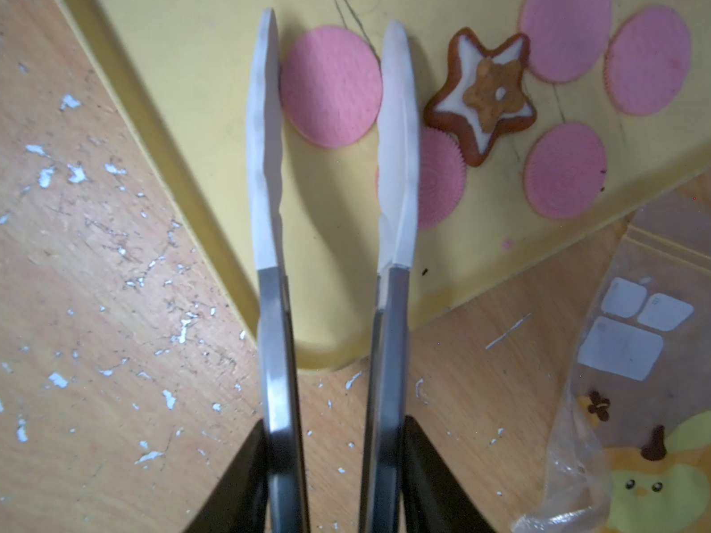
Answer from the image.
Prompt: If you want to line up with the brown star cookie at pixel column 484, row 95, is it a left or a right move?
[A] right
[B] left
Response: [A]

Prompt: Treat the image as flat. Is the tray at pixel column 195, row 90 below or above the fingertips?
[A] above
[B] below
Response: [A]

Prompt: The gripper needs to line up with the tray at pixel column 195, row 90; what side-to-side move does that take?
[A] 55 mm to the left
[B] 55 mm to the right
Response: [A]

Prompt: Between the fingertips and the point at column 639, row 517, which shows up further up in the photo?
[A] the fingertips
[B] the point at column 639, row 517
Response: [A]

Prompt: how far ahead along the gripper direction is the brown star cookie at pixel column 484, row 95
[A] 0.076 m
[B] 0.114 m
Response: [A]

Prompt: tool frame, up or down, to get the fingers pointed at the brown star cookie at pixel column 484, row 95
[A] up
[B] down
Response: [A]

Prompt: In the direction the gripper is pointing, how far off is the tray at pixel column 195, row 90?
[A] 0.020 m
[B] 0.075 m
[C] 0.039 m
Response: [B]

